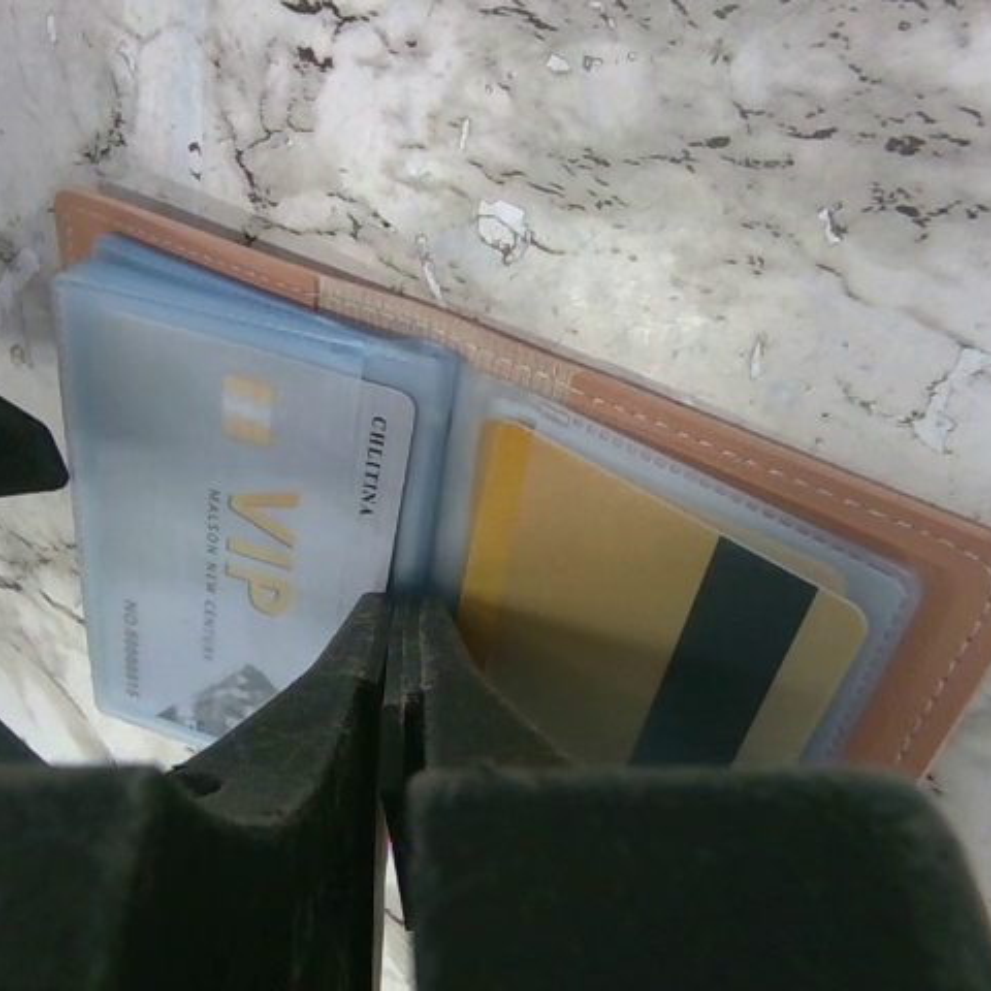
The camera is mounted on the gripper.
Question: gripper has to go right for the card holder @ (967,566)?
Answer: Yes.

